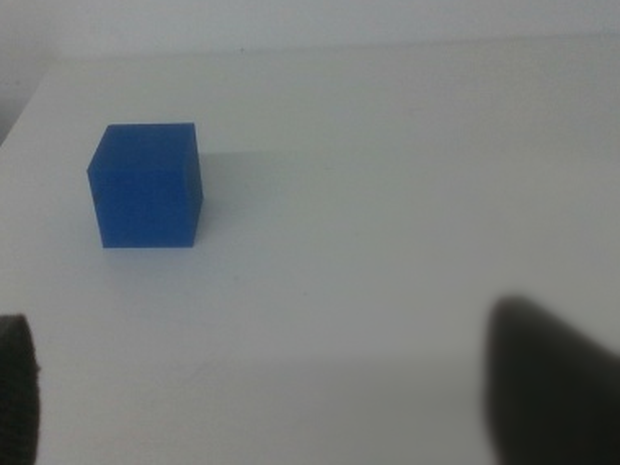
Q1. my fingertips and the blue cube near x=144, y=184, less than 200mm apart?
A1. No.

